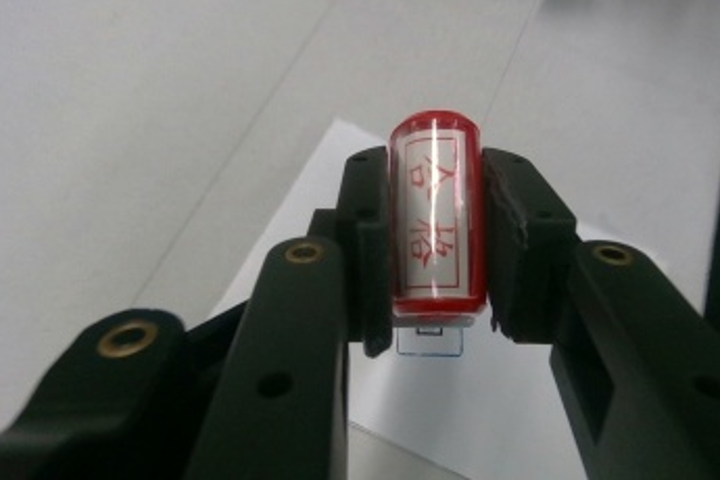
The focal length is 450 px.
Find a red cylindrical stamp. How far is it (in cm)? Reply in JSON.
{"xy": [435, 140], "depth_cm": 10.5}
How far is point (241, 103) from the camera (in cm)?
19.9
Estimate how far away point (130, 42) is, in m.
0.207
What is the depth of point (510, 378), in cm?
16.4
